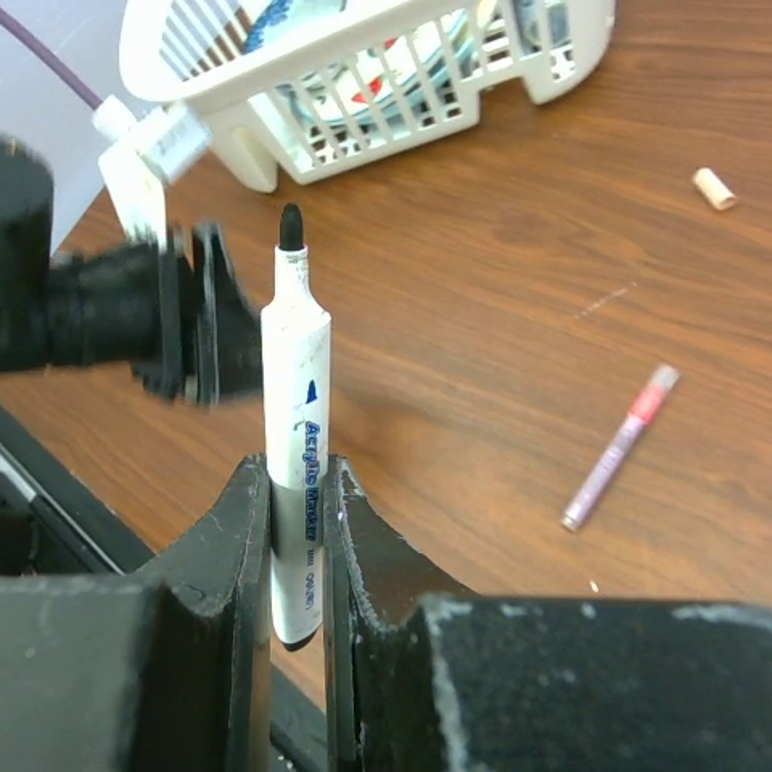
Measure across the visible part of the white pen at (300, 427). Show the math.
Actual size: about 1.3 cm
Opposite edges: (264, 427), (328, 427)
Apparent size = 328 - 264 = 64 px
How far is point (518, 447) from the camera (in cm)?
42.1
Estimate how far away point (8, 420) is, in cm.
65.9
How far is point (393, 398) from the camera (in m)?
0.476
